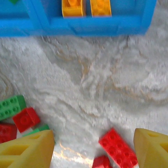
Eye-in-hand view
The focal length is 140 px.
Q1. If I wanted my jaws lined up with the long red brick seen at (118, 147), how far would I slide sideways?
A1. 0.039 m to the right.

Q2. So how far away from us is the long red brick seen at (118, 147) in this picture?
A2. 0.208 m.

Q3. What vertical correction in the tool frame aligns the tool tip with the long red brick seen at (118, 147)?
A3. 0.105 m down.

